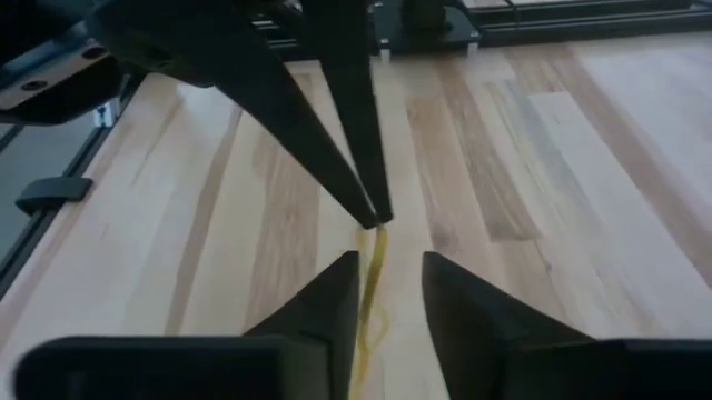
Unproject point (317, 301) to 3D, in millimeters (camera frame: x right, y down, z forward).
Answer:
(-8, 20, 72)

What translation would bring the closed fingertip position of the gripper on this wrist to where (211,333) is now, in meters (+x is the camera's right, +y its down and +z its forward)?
(-0.106, 0.068, 0.127)

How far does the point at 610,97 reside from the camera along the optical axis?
1.231ft

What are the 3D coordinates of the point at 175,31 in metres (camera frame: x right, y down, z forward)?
(-0.041, -0.038, 0.080)

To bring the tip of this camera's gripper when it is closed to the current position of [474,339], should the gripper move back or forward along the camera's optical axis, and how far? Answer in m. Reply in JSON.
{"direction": "back", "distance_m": 0.039}

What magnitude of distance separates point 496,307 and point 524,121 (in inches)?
13.19

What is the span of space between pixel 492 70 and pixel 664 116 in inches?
6.86

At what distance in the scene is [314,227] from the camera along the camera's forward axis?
28.8cm

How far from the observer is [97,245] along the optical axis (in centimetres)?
28.9

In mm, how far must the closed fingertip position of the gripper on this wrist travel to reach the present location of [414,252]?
163

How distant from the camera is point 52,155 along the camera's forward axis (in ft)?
1.191

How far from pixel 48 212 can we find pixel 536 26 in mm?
567

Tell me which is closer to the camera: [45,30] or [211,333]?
[45,30]

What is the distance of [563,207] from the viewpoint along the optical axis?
0.940 feet

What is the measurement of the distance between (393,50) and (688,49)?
34.8cm

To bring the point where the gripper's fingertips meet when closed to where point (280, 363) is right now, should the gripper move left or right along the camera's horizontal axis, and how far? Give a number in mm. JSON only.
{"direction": "left", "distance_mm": 18}

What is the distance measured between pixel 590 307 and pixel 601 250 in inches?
1.95

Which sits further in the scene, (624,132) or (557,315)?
(624,132)

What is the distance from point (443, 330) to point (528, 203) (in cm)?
23.6

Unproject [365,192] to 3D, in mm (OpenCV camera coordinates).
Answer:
(2, -3, 102)

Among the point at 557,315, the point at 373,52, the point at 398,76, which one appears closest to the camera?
the point at 557,315

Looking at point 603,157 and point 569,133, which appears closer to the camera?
point 603,157

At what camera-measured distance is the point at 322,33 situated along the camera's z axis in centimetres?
8.8

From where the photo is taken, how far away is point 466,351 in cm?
7.4

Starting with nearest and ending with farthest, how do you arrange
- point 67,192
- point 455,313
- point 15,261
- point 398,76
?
1. point 455,313
2. point 15,261
3. point 67,192
4. point 398,76

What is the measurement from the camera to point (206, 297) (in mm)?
254

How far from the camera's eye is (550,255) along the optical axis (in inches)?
10.23
